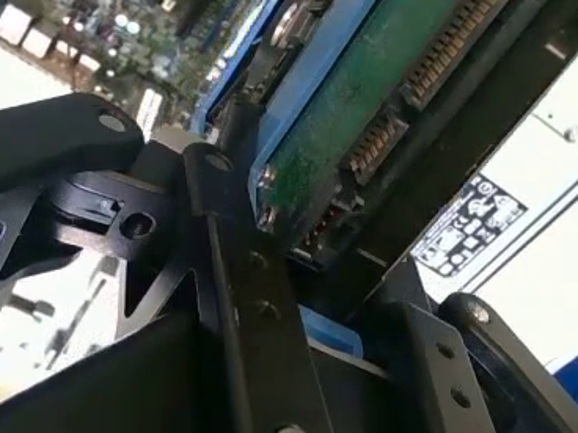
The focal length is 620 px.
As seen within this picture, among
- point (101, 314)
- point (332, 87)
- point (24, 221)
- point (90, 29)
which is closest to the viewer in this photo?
point (24, 221)

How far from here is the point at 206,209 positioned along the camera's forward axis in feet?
0.330

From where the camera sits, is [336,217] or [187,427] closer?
[187,427]

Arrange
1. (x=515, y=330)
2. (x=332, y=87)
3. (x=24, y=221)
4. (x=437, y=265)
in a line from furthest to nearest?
(x=515, y=330)
(x=437, y=265)
(x=332, y=87)
(x=24, y=221)

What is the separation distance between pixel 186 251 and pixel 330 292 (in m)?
0.031

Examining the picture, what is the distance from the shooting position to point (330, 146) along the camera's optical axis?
0.115 metres

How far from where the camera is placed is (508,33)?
9.6 centimetres

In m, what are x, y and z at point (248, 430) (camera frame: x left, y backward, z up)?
(0.004, -0.067, -0.023)

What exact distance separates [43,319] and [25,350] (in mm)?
63

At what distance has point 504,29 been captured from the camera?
0.313ft

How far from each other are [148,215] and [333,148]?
0.036 m

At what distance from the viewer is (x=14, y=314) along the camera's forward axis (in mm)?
577

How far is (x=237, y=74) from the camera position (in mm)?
185

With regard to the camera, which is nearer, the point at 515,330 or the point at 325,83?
the point at 325,83

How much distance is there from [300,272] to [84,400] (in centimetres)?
5.3

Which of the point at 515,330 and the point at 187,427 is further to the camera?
the point at 515,330

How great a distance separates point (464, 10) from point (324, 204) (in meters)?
0.040

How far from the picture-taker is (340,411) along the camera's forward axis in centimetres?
8.8

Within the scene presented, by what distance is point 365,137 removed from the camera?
10.8 cm

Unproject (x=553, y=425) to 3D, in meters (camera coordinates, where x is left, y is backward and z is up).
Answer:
(-0.042, -0.103, -0.033)

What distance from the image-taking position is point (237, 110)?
0.485 ft

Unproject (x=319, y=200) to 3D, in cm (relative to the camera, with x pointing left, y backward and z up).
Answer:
(-0.5, -11.2, 0.3)

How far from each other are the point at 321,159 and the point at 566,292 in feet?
1.916
